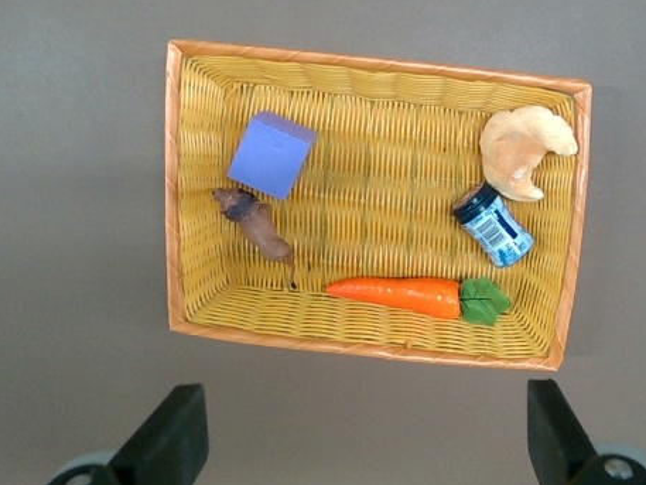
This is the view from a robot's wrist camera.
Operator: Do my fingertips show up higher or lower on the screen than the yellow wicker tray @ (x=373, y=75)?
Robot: lower
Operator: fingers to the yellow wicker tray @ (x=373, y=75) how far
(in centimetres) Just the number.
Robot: 38.7
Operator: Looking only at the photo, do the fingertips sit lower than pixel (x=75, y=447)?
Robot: no
